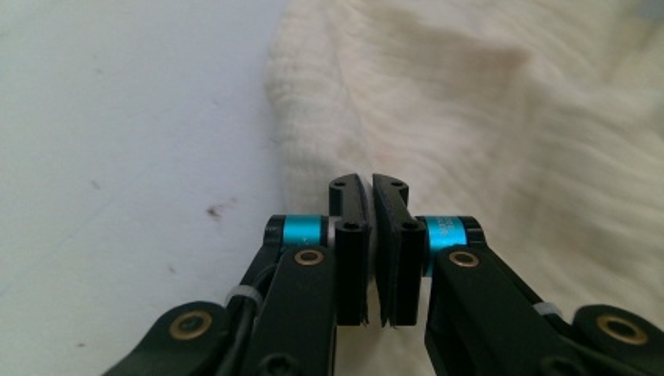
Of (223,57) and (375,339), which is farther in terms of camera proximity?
(223,57)

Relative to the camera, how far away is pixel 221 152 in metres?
0.156

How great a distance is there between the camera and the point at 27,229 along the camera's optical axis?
0.144m

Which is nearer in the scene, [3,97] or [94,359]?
[94,359]

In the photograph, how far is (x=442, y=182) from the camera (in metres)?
0.137

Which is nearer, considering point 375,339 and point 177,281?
point 375,339

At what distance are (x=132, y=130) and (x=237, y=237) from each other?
0.262 ft

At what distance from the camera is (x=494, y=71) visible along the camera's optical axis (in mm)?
164

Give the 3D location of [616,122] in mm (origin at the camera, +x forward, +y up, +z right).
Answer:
(145, 28, 122)

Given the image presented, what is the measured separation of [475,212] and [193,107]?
0.139 metres

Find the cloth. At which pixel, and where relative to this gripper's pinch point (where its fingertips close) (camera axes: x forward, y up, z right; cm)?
(500, 118), offset (4.3, 4.0, 6.8)

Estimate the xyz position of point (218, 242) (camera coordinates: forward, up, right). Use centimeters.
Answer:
(13.7, -2.2, -4.6)

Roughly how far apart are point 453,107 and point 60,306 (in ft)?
0.607

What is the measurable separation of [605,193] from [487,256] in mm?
97

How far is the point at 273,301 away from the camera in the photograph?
0.059 m

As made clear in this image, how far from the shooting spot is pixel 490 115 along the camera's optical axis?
15.8cm

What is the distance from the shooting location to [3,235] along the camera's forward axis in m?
0.143

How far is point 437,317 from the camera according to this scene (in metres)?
0.073
